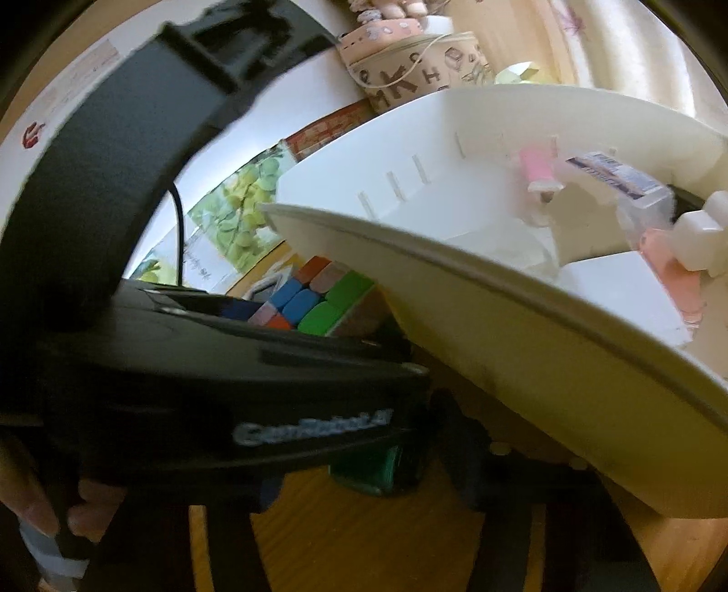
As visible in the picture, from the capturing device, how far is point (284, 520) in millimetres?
112

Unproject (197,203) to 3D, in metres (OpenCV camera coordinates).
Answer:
(-0.208, -0.144, 0.273)

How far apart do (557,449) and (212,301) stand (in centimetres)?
17.3

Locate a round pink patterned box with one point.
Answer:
(382, 32)

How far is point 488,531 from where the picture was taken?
0.046m

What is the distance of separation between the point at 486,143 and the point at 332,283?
0.801 feet

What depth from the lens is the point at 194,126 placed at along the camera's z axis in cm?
3.8

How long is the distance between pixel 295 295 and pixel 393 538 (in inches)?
4.58

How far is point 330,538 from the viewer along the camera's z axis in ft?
0.325

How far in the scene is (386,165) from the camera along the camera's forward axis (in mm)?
226

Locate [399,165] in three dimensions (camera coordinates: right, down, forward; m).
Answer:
(0.029, -0.147, 0.233)

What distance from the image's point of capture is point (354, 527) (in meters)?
0.099

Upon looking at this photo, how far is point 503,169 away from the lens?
218 millimetres

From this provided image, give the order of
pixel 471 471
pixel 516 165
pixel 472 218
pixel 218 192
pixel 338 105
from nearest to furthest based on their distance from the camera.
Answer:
pixel 471 471 → pixel 472 218 → pixel 516 165 → pixel 218 192 → pixel 338 105

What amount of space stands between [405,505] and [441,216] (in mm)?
199

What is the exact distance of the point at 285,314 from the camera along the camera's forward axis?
0.122m

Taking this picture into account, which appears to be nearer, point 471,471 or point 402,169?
point 471,471

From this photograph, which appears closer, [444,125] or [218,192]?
[444,125]
